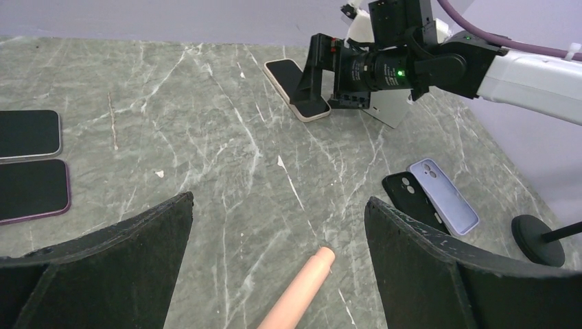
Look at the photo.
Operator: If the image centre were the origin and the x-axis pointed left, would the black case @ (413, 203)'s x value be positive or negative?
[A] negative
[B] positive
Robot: A
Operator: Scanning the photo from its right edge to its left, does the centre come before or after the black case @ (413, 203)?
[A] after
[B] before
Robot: A
